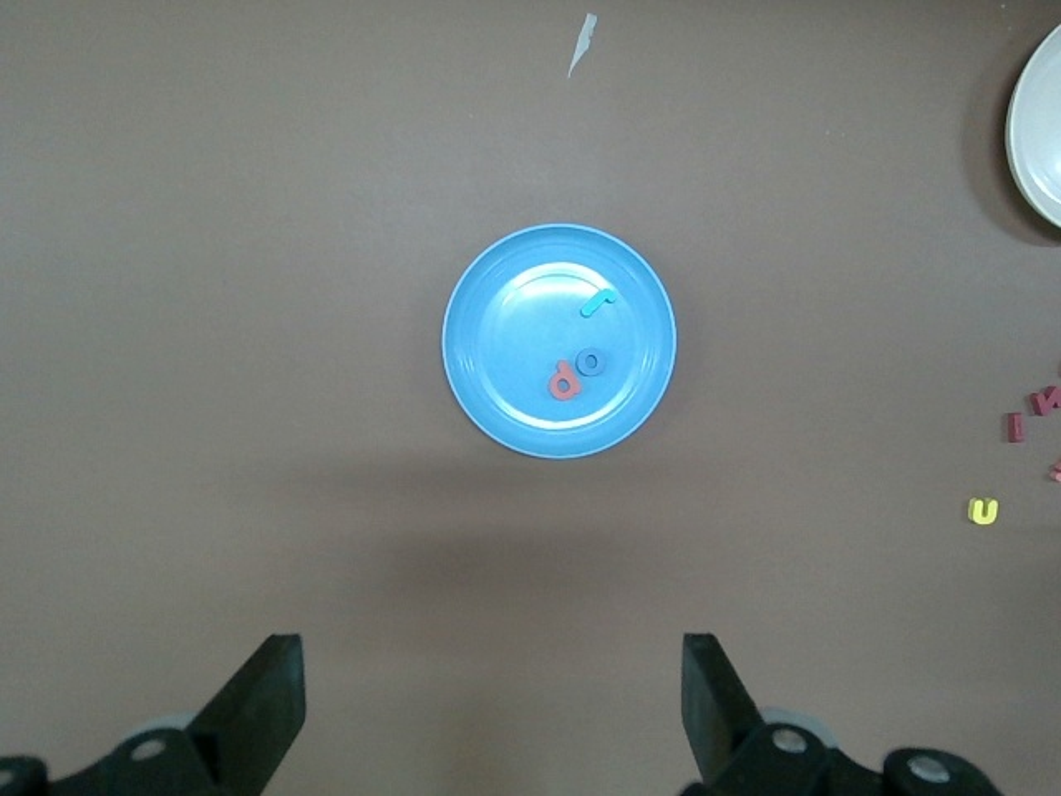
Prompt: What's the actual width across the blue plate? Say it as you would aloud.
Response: twenty centimetres

